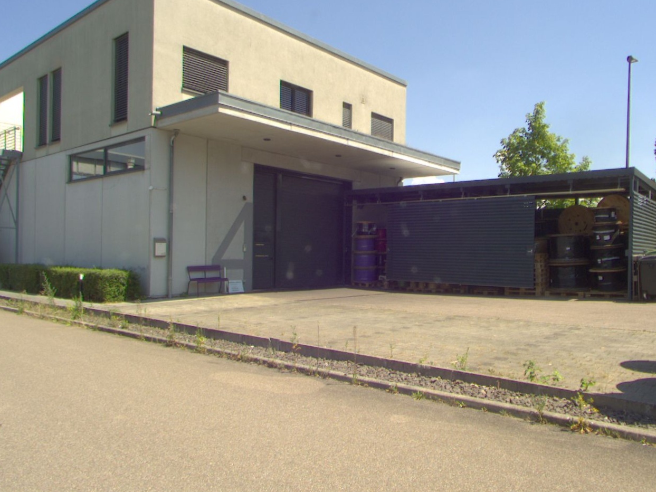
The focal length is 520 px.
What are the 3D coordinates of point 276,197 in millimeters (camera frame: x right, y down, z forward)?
(-1839, -1680, 18858)

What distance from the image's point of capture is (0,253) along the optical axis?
2414 cm

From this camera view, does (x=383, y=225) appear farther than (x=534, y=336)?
Yes

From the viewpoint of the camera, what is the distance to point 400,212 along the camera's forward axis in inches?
745

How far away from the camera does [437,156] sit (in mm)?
20414

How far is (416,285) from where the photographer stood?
19.1 m

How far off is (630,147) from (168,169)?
1654 centimetres

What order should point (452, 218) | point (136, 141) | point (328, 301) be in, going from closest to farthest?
point (328, 301) < point (136, 141) < point (452, 218)

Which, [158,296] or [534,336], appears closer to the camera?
[534,336]

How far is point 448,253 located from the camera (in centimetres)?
1753

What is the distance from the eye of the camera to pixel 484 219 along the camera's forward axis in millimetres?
16598

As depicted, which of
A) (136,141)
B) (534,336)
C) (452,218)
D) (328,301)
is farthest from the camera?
(452,218)

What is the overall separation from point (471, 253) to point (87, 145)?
13.4 m

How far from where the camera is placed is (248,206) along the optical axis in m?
17.6

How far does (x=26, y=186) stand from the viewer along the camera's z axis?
22.0 metres

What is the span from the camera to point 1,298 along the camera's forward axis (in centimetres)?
1647

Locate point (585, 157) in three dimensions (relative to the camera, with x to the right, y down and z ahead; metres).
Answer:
(11.90, -3.94, 23.26)

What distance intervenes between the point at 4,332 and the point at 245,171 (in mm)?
8757

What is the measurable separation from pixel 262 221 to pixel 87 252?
19.3ft

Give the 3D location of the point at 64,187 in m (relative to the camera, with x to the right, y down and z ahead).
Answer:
(-9.50, -2.02, 19.42)

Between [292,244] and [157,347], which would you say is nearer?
[157,347]

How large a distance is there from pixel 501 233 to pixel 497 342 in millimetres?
8941

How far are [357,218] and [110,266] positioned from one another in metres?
9.57
